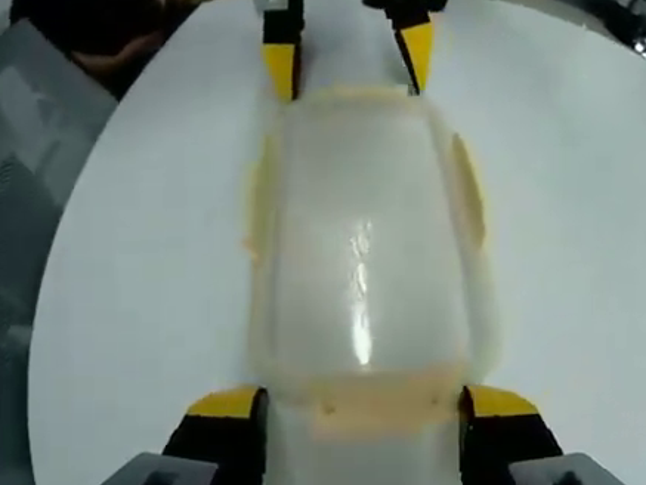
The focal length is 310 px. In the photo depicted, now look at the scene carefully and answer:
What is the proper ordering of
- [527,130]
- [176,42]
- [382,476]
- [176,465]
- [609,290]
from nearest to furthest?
[176,465] → [382,476] → [609,290] → [527,130] → [176,42]

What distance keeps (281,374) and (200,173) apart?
0.420ft

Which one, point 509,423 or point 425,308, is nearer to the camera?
point 509,423

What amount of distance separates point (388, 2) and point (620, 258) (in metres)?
0.219

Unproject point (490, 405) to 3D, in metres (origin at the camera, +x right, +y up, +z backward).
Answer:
(0.052, -0.053, -0.079)

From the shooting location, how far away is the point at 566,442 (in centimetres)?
9.3

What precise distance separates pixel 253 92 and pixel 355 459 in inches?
9.43

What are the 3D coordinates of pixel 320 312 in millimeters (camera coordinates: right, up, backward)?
(-2, -31, -138)

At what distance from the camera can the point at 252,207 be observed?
0.167 m

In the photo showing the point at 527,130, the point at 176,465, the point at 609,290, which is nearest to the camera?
the point at 176,465

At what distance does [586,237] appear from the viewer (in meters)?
0.139

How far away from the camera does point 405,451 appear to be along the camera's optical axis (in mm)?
107

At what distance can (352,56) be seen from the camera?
22.8cm

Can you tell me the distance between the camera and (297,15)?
161mm

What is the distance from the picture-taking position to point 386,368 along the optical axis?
0.406 feet

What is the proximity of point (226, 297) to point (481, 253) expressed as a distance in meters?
0.127

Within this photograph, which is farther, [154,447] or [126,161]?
[126,161]

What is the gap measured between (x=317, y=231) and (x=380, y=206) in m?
0.035

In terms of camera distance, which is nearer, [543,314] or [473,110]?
[543,314]

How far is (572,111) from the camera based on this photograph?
0.623 feet

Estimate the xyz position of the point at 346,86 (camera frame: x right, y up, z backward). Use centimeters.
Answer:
(1.5, 11.4, -20.8)

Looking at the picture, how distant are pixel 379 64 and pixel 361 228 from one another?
0.154m

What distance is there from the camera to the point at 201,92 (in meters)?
0.224
